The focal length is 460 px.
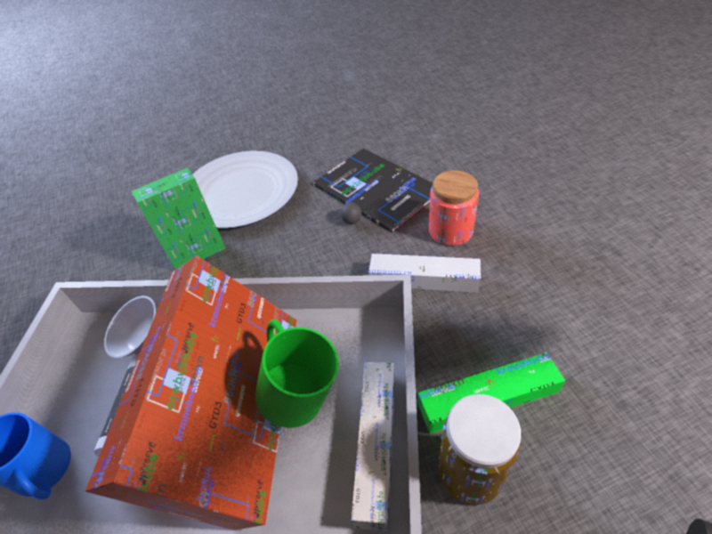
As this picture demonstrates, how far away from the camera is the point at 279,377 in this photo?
0.635 metres

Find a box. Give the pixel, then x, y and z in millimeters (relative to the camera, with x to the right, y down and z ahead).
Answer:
(495, 384), at (193, 162, 643)

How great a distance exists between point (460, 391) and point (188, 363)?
0.360 meters

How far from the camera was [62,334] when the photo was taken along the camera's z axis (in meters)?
0.787

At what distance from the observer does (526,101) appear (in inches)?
46.04

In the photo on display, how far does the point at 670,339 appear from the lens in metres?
0.703

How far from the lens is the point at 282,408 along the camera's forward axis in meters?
0.555

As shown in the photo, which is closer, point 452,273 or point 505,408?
point 505,408

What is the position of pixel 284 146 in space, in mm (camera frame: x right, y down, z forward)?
(-175, -294, 1132)

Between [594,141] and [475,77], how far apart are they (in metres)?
0.389

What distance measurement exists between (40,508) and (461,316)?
657 millimetres

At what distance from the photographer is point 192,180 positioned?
2.576 feet

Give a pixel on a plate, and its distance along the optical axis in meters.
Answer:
(246, 186), 1.034 meters

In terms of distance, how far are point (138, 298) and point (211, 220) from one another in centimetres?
19.7

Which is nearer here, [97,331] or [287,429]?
[287,429]

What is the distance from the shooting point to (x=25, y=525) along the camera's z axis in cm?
60.6

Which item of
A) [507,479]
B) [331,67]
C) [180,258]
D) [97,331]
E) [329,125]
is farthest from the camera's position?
[331,67]

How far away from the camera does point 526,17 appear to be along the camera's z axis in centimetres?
149.1

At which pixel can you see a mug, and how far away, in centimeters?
(295, 372), 64.6 centimeters

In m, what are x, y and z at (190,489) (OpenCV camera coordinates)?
(-0.178, 0.239, 0.497)
